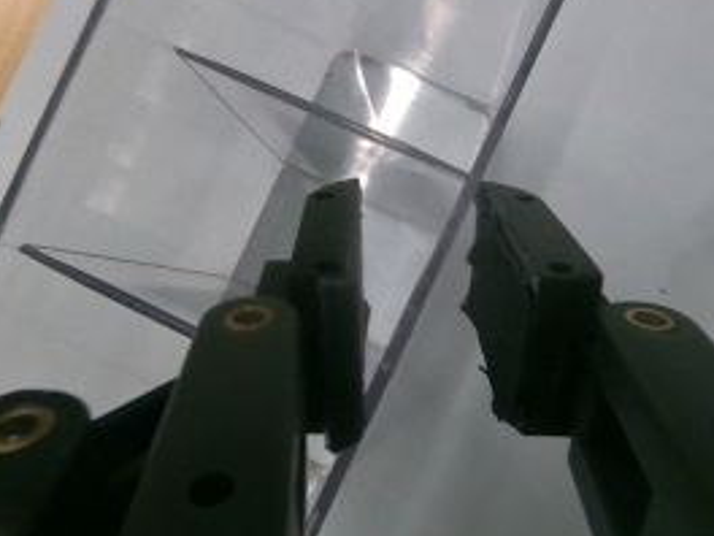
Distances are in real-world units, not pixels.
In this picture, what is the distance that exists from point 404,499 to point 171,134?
0.451 feet

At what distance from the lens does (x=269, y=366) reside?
0.071m

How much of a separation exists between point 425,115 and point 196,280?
0.089 metres

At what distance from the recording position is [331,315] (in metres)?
0.086

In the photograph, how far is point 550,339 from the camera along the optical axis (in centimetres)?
8.7

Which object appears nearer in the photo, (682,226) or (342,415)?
(342,415)

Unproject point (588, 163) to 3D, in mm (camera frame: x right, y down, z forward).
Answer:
(69, -31, 174)

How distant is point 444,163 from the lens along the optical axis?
180 millimetres

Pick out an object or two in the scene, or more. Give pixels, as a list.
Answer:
- clear plastic organiser tray [212, 112]

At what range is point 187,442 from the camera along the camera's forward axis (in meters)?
0.060

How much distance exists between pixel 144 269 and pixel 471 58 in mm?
124

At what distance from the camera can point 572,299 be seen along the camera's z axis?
8.4cm

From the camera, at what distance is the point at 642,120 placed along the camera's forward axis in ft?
0.566

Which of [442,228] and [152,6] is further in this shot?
[152,6]

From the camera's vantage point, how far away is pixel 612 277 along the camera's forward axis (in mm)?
170

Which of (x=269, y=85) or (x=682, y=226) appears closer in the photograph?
(x=682, y=226)

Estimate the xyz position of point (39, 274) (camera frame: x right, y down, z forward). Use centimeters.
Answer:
(-10.6, 0.2, 19.9)

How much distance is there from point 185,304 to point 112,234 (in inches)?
1.36
